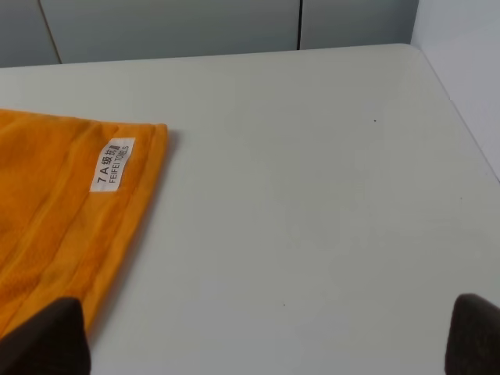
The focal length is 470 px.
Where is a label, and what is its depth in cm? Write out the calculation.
Position in the image: (114, 164)
Opposite edges: (98, 159), (123, 168)
Size in pixels = sqrt((123 - 98)**2 + (168 - 159)**2) = 27 px
True size ~ 2.8 cm
Depth = focal length * true size / size in pixels = 470 * 2.8 / 27 = 48.7 cm
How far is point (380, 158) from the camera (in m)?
0.475
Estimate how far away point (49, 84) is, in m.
0.584
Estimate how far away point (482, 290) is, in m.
0.368
